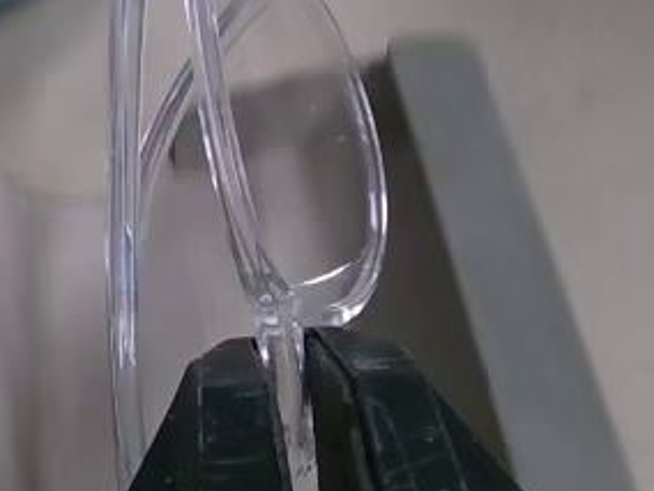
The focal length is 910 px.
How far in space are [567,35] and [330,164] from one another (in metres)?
0.075

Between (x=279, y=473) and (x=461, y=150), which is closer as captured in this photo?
(x=279, y=473)

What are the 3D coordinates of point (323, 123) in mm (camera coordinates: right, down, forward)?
(-1, -19, 146)

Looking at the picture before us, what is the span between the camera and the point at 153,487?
7.0 centimetres

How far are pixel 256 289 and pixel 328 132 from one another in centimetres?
3.4

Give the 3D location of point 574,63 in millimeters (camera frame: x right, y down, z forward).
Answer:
(49, -37, 191)

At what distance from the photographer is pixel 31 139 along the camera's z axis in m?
0.178

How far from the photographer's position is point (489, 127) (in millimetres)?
153

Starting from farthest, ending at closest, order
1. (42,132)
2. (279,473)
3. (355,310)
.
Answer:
(42,132), (355,310), (279,473)

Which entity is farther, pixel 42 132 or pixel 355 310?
pixel 42 132

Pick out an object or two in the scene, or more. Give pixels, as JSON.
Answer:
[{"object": "glasses", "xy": [252, 146]}]

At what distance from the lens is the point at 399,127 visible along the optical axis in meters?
0.148

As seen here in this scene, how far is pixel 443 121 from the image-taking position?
5.92 inches

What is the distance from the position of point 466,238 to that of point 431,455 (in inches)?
2.85

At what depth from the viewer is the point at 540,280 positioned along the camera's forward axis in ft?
0.466

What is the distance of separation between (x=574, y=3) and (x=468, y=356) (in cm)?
9.2

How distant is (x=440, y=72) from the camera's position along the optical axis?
154 mm

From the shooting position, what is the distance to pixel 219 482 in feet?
0.227
